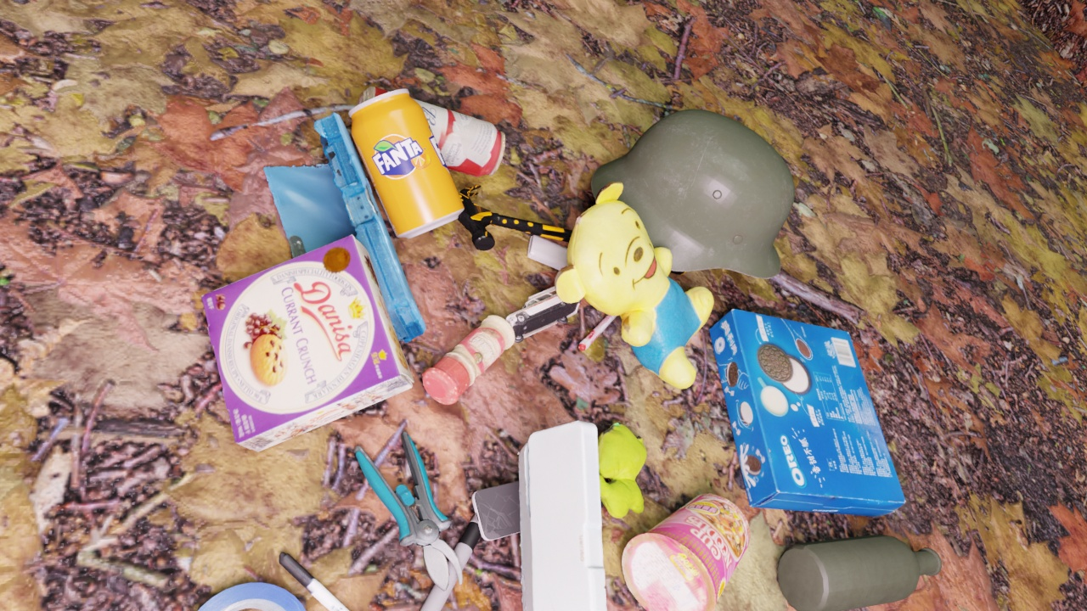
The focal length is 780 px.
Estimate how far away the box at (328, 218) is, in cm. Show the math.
Edges: (318, 120), (404, 341)
Actual size ≈ 23.7 cm
Apparent size = √((404 - 318)² + (341 - 120)²) = 237 px
Distance from the camera = focal length · actual size / apparent size = 780 · 23.7 / 237 = 78.0 cm
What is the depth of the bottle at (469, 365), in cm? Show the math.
Edges: (506, 320), (430, 397)
Actual size ≈ 10.9 cm
Apparent size = √((506 - 430)² + (397 - 320)²) = 108 px
Distance from the camera = focal length · actual size / apparent size = 780 · 10.9 / 108 = 78.7 cm
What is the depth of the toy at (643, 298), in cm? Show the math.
Edges: (611, 183), (685, 389)
Actual size ≈ 24.5 cm
Apparent size = √((685 - 611)² + (389 - 183)²) = 219 px
Distance from the camera = focal length · actual size / apparent size = 780 · 24.5 / 219 = 87.3 cm
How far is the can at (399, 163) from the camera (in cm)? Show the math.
Edges: (375, 96), (433, 229)
Actual size ≈ 15.3 cm
Apparent size = √((433 - 375)² + (229 - 96)²) = 145 px
Distance from the camera = focal length · actual size / apparent size = 780 · 15.3 / 145 = 82.3 cm
